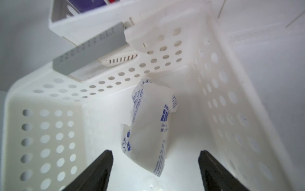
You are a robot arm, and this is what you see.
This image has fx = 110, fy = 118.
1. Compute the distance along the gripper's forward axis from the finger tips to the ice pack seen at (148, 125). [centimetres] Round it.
About 2 centimetres along the axis.
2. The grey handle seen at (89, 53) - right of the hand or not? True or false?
False
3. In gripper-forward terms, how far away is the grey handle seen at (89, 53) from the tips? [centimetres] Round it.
Estimated 5 centimetres.
